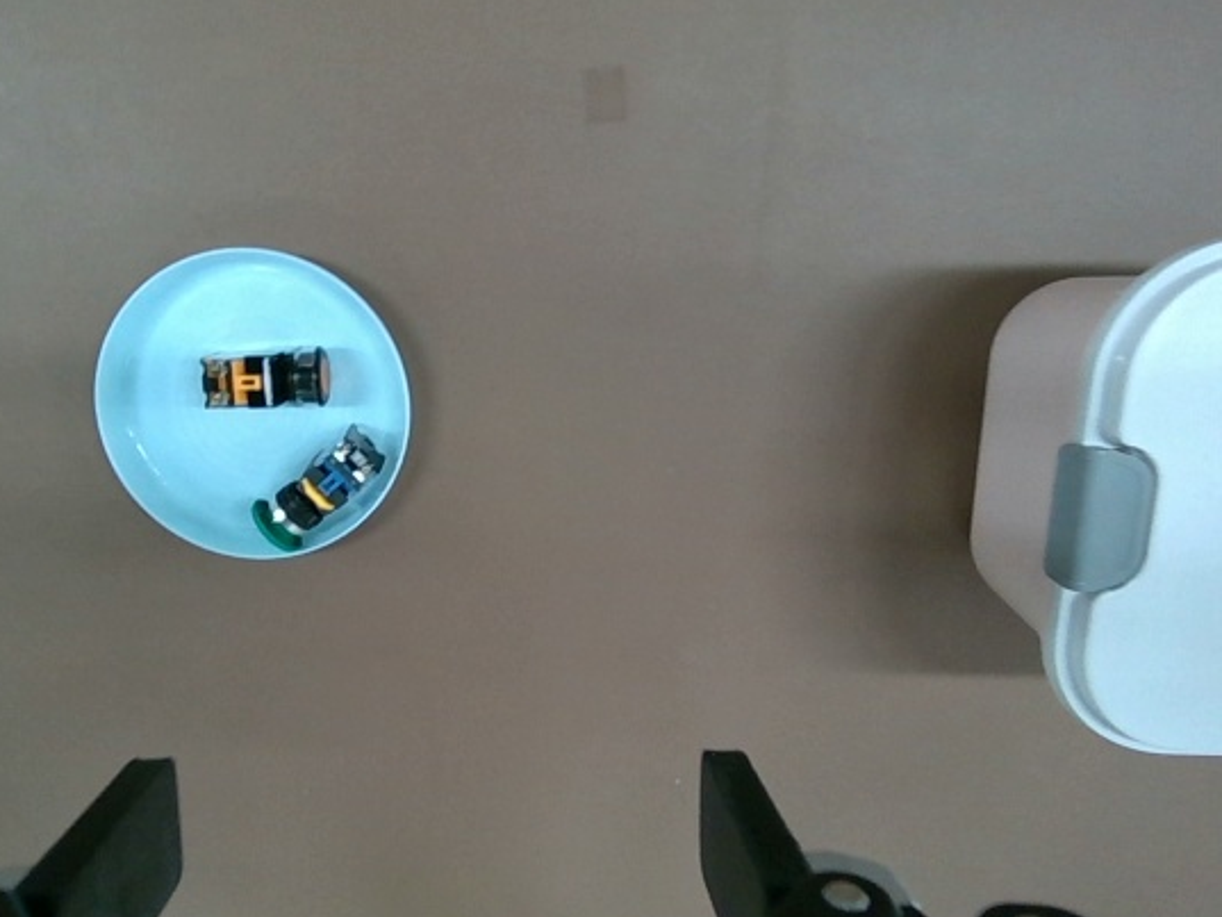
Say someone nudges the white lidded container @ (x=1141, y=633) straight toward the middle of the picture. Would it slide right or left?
left
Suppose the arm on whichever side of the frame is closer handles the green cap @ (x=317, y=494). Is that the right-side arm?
no
